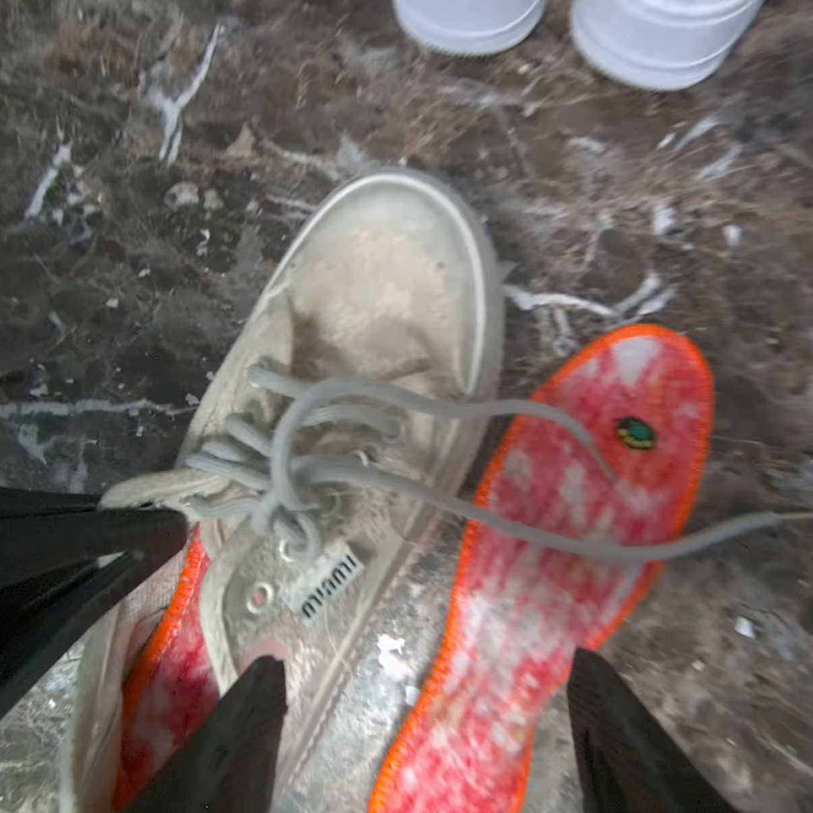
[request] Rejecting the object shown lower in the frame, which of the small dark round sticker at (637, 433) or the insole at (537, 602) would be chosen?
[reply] the small dark round sticker
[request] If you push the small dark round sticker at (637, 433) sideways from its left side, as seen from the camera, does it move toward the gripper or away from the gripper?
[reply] away from the gripper
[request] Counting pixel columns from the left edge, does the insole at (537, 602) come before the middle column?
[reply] no
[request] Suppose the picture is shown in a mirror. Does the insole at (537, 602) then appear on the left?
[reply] yes
